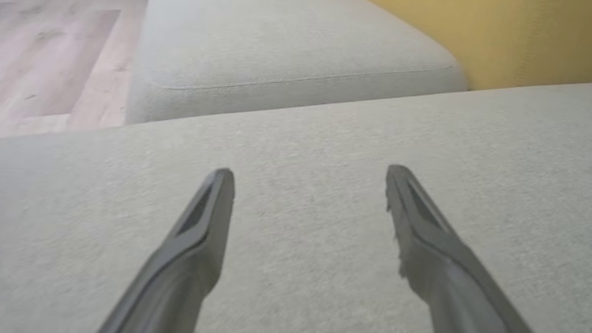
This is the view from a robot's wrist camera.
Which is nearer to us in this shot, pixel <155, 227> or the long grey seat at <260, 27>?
pixel <155, 227>
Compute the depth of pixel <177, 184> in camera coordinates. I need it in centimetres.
28.9 centimetres
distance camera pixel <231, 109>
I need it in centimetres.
54.7 centimetres
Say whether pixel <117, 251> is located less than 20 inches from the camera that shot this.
yes
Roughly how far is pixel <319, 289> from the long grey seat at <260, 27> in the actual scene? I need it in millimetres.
542 millimetres
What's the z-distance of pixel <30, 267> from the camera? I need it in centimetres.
22.6 centimetres
